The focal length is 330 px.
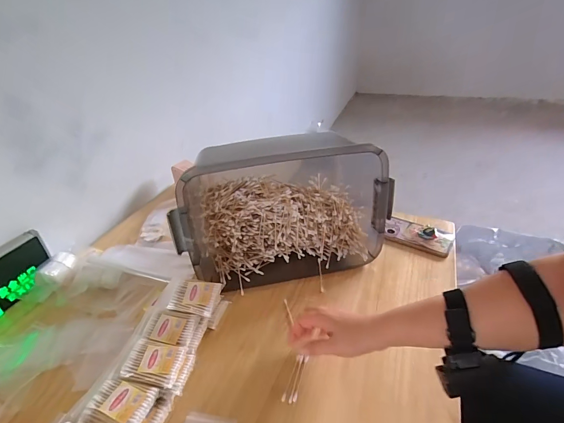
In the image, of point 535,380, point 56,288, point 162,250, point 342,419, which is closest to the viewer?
point 342,419

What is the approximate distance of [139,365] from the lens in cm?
43.8

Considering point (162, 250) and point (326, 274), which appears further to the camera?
point (162, 250)

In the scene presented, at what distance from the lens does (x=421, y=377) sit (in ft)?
1.512

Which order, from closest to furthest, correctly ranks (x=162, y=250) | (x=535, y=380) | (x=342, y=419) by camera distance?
(x=342, y=419)
(x=535, y=380)
(x=162, y=250)

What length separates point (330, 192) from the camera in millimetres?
735

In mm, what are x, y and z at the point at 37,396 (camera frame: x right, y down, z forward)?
(-355, 268, 473)

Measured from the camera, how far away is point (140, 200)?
0.891m

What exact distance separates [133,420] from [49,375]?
20.9cm

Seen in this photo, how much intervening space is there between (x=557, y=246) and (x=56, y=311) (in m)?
1.389

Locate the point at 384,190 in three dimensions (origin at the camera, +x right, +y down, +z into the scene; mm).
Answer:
(182, -37, 582)

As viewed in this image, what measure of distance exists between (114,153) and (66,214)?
0.179m

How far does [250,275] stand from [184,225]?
0.167 m

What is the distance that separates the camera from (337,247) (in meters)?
0.660

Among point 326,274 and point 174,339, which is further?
point 326,274

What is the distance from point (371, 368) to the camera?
47.4 centimetres

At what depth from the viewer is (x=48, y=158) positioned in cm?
69.5

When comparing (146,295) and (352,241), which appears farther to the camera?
(352,241)

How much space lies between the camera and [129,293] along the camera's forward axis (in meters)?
0.603

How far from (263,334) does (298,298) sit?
0.092m

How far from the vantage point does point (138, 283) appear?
611 millimetres

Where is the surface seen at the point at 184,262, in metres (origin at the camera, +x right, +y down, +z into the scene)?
(-0.205, 0.108, 0.687)

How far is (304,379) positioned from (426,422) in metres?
0.167
